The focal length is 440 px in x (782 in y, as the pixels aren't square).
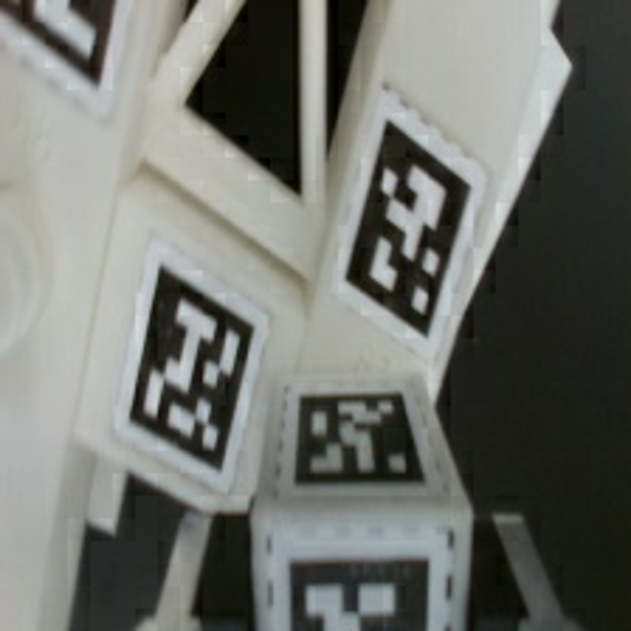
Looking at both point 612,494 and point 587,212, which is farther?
point 612,494

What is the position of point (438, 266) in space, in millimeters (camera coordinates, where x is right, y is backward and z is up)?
(26, -98, 5)

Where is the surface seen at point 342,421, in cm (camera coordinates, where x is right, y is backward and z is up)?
(0.4, -7.7, -1.1)

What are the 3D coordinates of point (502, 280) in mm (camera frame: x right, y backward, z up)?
(80, -195, 7)

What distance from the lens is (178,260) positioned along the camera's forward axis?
0.093 metres

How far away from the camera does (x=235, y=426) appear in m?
0.099

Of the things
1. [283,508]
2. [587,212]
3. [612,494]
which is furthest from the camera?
[612,494]

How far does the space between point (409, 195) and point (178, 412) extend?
0.186ft

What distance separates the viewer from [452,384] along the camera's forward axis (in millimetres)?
201

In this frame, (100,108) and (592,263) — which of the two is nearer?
(100,108)

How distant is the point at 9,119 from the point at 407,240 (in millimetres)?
80

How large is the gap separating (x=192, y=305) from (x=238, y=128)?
8.8cm

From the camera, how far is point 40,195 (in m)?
0.088

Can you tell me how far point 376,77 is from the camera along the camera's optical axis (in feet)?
0.298

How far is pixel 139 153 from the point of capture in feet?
0.310

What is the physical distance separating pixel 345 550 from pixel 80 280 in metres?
0.063

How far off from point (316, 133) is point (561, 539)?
0.190 m

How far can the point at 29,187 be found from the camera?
87 millimetres

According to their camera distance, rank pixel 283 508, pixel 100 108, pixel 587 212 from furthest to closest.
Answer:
pixel 587 212
pixel 100 108
pixel 283 508

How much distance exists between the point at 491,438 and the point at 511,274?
0.044 meters

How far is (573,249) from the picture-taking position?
0.196 meters

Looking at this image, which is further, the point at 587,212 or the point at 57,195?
the point at 587,212

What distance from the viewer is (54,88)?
8.5 centimetres
